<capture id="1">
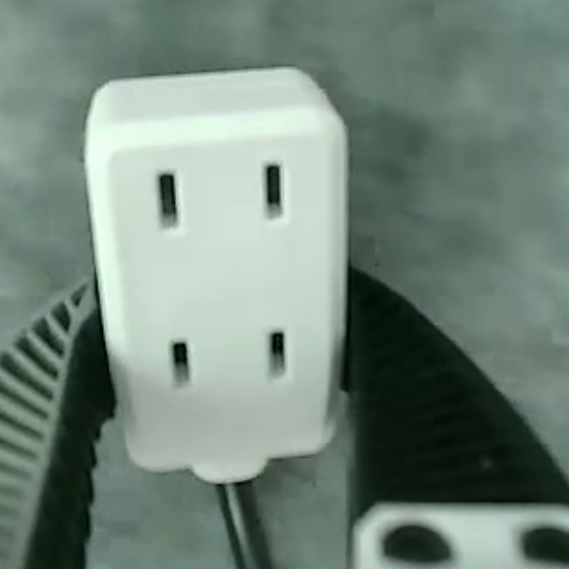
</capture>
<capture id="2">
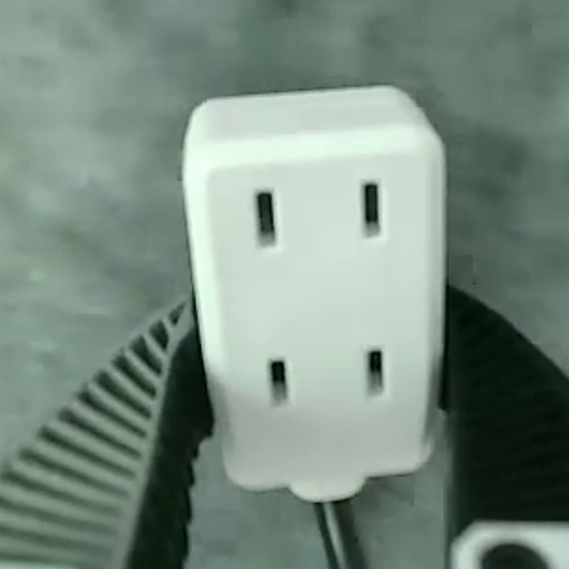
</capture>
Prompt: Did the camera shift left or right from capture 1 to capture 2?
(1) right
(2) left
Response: (2) left

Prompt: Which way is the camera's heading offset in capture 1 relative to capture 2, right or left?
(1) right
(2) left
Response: (1) right

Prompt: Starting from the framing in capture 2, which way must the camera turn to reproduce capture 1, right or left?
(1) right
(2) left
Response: (1) right

